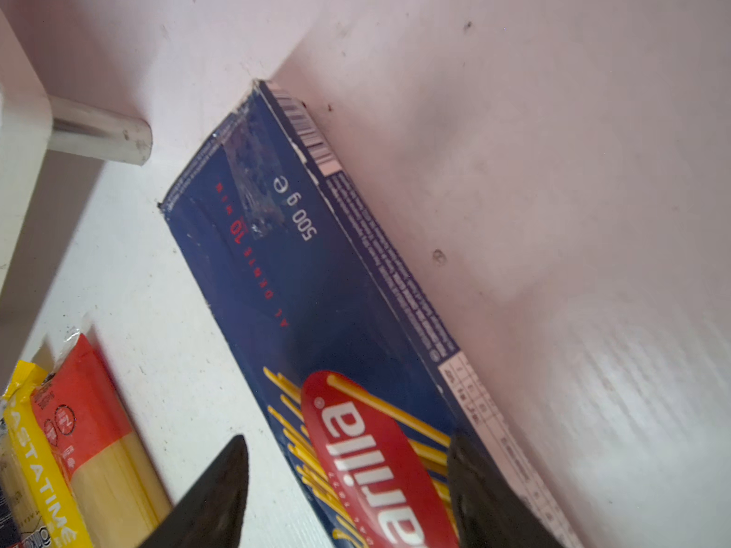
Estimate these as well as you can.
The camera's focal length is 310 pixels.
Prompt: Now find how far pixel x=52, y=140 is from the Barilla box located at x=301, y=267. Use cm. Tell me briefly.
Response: It's about 13.9 centimeters.

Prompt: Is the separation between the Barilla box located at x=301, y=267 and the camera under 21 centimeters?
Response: yes

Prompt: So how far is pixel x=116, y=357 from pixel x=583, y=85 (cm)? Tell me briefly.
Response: Roughly 29.7 centimeters in a straight line.

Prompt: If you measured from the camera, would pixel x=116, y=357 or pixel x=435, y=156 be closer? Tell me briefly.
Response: Pixel x=435, y=156 is closer.

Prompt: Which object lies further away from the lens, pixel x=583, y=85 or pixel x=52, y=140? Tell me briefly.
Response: Pixel x=52, y=140 is the farther one.

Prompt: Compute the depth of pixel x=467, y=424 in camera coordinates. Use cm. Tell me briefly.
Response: Estimated at 9.6 centimeters.

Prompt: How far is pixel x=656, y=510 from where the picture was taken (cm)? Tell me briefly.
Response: 10.2 centimeters.

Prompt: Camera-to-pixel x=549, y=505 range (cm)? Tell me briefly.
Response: About 10.5 centimeters.

